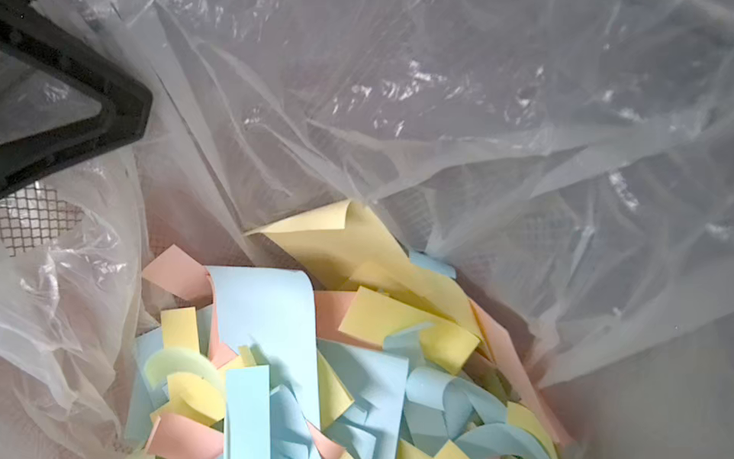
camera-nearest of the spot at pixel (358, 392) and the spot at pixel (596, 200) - the spot at pixel (596, 200)
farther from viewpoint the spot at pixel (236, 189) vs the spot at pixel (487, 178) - the spot at pixel (236, 189)
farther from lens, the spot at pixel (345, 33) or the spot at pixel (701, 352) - the spot at pixel (345, 33)
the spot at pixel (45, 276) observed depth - 15 centimetres
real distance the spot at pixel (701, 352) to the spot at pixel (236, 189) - 14 centimetres
